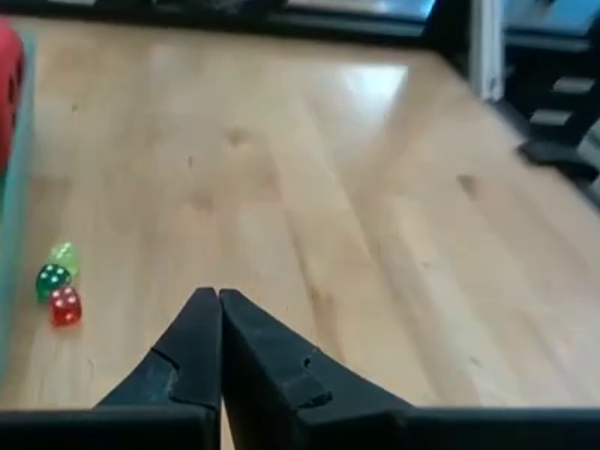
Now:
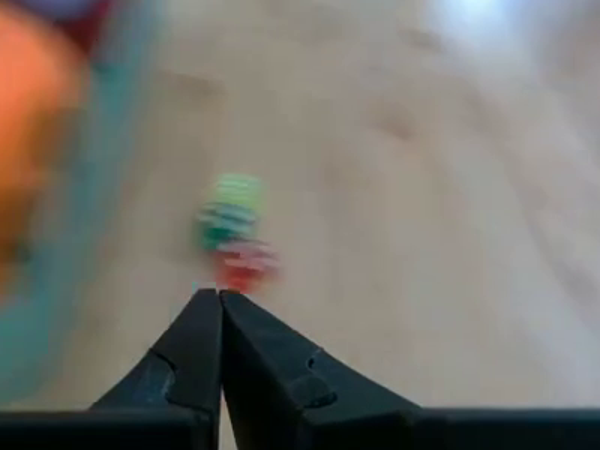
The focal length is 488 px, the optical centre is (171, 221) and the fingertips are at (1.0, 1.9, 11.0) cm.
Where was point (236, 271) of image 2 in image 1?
[59, 310]
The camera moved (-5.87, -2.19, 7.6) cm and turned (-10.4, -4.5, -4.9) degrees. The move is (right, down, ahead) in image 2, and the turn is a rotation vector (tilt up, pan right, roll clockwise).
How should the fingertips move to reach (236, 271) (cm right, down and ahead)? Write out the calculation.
Same point in image 1: (59, 310)
Lens distortion: small
Corrected for the turn = (59, 310) rotated by (10.4, 4.5, 4.9) degrees = (97, 212)
Disparity in x = 97 - 236 = -139 px
Pixels from centre = 97 - 171 = -74 px
Depth = (focal length * move right - pixels from centre * move ahead) / disparity = (488 * (-5.87) - (-74) * 7.6) / (-139) = (-2864.56 - (-562.4)) / (-139) = -2302.16 / (-139) = 16.6 cm
Right of the camera = (x - centre x) * depth / focal length = (236 - 171) * 16.6 / 488 = 2.2 cm
Down from the camera = (y - centre y) * depth / focal length = (271 - 221) * 16.6 / 488 = 1.7 cm
From the fingertips = (right, down, depth) - fingertips = (2.2, 1.7, 16.6) - (1.0, 1.9, 11.0) = (1.2, -0.2, 5.6) cm
Would closing now pinch that exact spot? no
